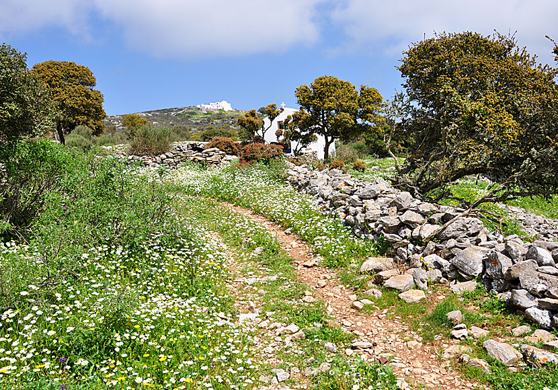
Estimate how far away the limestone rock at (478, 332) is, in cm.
465.6
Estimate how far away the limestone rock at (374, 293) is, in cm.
611.3
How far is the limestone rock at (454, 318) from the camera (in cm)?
498.4
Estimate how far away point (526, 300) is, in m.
4.891
